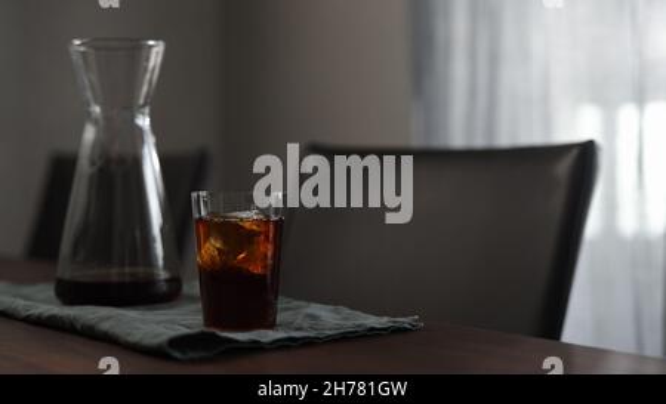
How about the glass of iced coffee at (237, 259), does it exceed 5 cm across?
Yes.
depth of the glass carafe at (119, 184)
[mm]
1595 mm.
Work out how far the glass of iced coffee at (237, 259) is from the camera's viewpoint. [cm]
141.3 cm.
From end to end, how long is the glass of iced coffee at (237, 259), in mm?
125 mm.
